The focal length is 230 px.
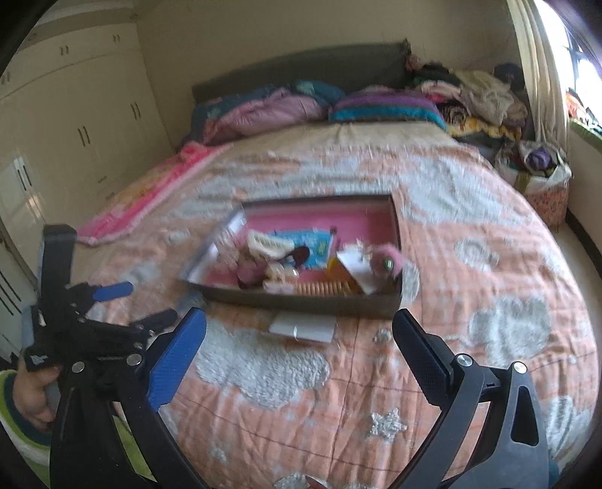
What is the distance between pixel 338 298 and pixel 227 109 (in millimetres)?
1389

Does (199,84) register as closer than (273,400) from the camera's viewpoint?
No

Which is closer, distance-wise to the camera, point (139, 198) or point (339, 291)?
point (339, 291)

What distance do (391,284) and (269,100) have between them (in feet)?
4.582

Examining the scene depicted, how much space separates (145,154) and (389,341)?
9.678 ft

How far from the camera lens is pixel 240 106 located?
1176 mm

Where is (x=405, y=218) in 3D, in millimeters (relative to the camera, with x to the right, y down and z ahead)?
(182, -48, 366)

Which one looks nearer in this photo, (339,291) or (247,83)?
(339,291)

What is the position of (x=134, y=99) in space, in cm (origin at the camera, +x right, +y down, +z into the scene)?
(-193.6, -173.3, 176.7)

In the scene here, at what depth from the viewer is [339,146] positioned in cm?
76.5

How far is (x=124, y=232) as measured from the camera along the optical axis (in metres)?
0.604

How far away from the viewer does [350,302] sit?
0.748 ft

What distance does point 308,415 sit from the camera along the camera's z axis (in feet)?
0.579

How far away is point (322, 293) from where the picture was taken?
263 millimetres

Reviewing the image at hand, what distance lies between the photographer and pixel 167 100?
2062 mm

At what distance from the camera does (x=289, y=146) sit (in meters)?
0.897

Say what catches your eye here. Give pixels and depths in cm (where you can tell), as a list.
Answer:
- pink pom-pom clip (385, 259): 23.0 cm
- blue-printed card (309, 240)

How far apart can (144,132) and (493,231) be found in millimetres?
3090
